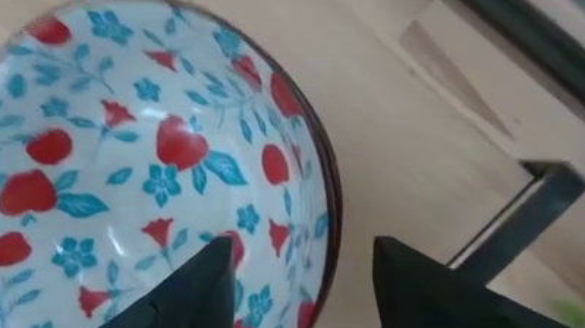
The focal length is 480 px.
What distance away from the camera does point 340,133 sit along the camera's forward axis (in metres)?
0.20

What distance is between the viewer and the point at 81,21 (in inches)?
5.24

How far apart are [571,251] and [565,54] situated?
0.13 meters

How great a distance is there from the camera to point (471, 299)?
2.95 inches

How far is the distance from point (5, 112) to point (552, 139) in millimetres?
326

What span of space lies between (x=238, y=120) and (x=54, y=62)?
0.06 m

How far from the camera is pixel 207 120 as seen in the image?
0.524 ft

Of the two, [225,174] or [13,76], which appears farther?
[225,174]

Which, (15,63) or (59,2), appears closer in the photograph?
(15,63)

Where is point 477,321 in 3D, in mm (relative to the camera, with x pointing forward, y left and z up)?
(68, -26, -22)

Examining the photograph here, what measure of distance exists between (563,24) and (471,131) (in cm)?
18.5

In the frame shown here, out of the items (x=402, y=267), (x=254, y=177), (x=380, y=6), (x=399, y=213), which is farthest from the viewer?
(x=380, y=6)

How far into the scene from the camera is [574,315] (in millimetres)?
329

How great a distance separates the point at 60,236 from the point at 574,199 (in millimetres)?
169

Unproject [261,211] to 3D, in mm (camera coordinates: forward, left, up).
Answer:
(158, 11, -16)

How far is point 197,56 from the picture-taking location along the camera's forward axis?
140 millimetres

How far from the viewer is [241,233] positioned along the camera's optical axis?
0.534 feet

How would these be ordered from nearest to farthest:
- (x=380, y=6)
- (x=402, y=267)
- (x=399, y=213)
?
(x=402, y=267) → (x=399, y=213) → (x=380, y=6)

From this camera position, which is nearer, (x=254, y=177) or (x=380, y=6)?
(x=254, y=177)

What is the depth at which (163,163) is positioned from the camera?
0.16 meters

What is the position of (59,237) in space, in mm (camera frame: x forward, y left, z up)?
(155, 79, -25)

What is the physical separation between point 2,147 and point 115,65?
0.04 meters

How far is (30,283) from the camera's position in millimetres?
146
